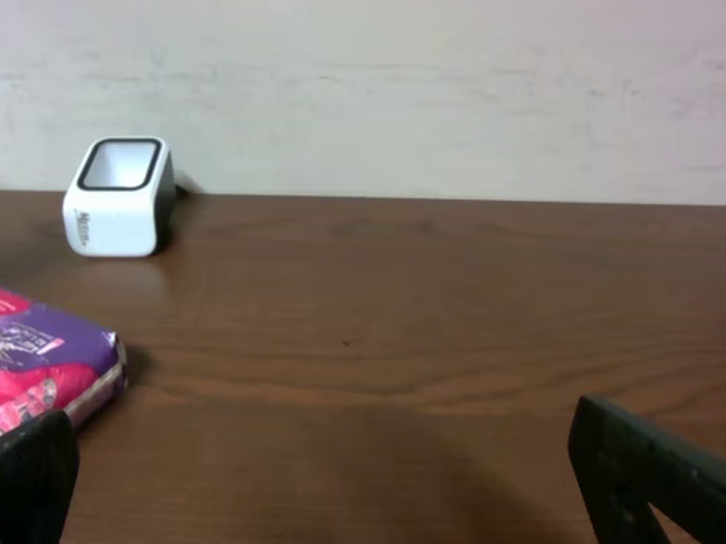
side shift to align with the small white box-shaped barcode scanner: Left: 18.3 centimeters.
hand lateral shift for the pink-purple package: Left: 17.2 centimeters.
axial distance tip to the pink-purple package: 14.9 centimeters.
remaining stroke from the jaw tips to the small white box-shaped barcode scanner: 37.6 centimeters.
